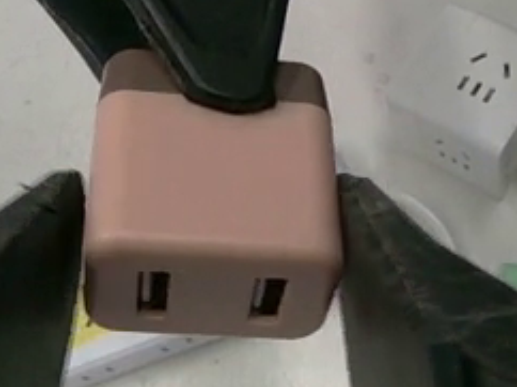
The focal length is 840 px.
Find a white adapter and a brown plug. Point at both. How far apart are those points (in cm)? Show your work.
White adapter: pixel (473, 97), depth ≈ 37.0 cm
Brown plug: pixel (212, 208), depth ≈ 12.8 cm
Offset in the image plane ≈ 11.0 cm
Depth offset = 37.0 − 12.8 = 24.2 cm
Distance = √(offset in the image plane² + depth offset²) = √(11.0² + 24.2²) = 26.6 cm
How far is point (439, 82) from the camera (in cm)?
37.7
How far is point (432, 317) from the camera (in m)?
0.084
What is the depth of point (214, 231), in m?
0.125
